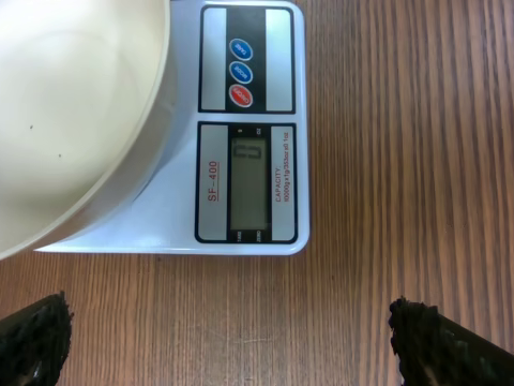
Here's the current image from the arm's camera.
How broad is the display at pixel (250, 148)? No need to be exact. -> Roughly 2cm.
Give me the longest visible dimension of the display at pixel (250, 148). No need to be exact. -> It measures roughly 5cm.
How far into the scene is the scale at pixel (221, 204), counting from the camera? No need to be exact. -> 19cm.
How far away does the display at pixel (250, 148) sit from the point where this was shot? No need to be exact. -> Looks like 20cm.
